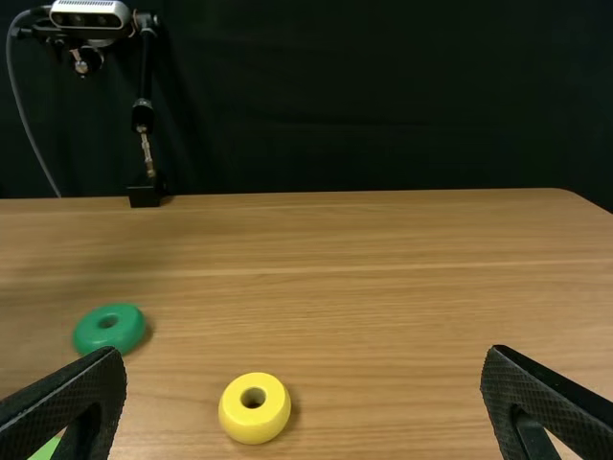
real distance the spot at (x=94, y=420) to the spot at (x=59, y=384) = 1.7 centimeters
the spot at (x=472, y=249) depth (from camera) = 46.2 centimeters
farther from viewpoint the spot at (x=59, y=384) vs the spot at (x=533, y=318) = The spot at (x=533, y=318)
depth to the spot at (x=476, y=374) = 29.4 centimeters
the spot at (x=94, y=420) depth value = 8.4 centimeters
